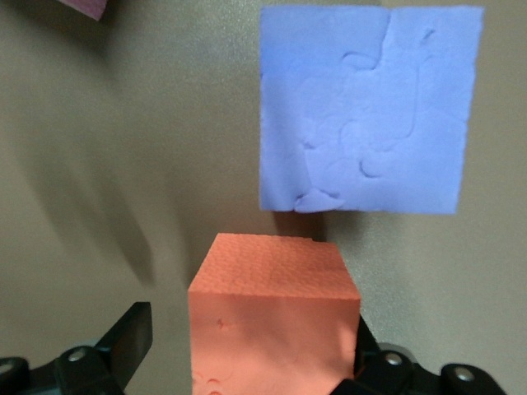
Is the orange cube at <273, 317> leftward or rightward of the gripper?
right

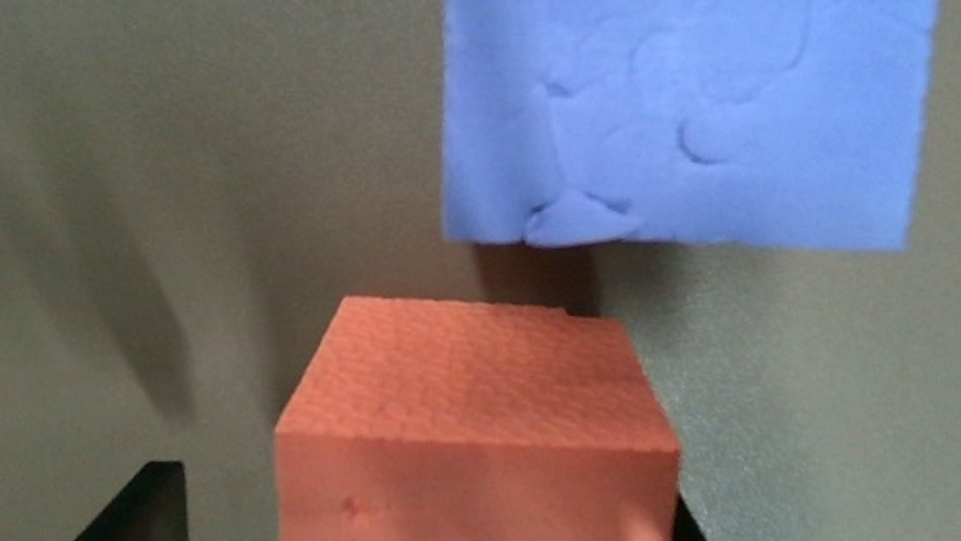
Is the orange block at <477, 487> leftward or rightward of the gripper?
right

